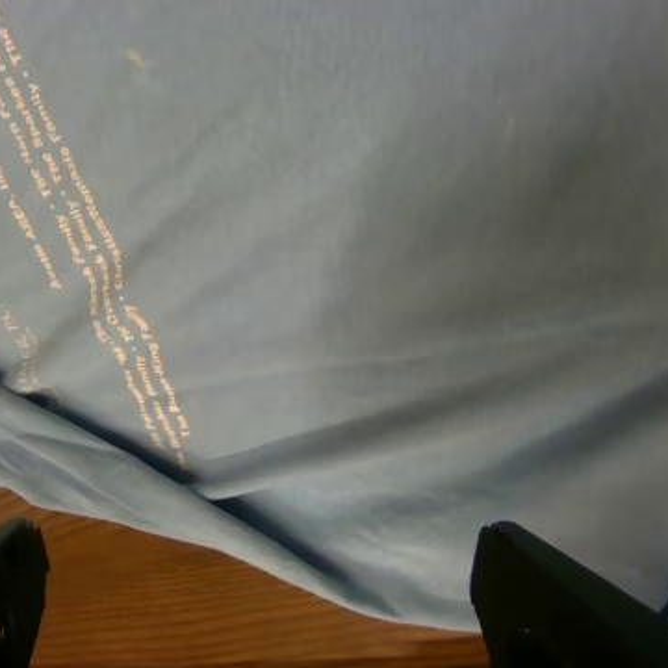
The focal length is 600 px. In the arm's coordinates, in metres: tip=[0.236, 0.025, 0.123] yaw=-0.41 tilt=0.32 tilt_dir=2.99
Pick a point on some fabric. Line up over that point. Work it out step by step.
Fabric: pixel (320, 281)
Where the gripper would land: (381, 250)
Error right in the image ≈ -0.021 m
Error up in the image ≈ -0.015 m
Image right, in the arm's axes = (cos(yaw), sin(yaw)) = (cos(-0.41), sin(-0.41)) = (0.917, -0.399)
Image up, in the arm's axes = (-sin(yaw), cos(yaw)) = (0.399, 0.917)
Move = error right × image right + error up × image up = -0.021 × (0.917, -0.399) + (-0.015) × (0.399, 0.917) = (-0.025, -0.005) m
Goal = tip + move = (0.236, 0.025) + (-0.025, -0.005) = (0.211, 0.020) m
Length of the move = √((-0.025)² + (-0.005)²) = 0.025 m
Lined up before moving (within 0.02 m)? 0.025 ≥ 0.02, so no
